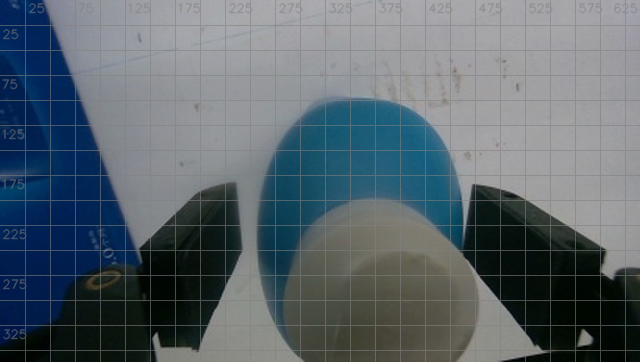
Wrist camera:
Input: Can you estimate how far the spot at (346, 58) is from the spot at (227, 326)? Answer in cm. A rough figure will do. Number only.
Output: 24
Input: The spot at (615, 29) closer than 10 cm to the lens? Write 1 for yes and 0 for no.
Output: 0
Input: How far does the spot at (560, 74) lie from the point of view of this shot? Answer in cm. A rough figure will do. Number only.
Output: 25
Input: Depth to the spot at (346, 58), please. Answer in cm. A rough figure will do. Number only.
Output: 24
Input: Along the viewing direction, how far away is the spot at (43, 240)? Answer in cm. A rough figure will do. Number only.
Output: 17
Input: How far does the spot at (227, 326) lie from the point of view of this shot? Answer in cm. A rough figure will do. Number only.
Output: 28
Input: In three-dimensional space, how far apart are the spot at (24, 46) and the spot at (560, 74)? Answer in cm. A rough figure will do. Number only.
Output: 36
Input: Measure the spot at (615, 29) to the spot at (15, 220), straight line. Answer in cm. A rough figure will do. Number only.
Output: 40
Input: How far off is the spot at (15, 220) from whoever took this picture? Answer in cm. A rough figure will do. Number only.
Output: 16
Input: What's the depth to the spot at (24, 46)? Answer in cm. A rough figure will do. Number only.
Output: 19
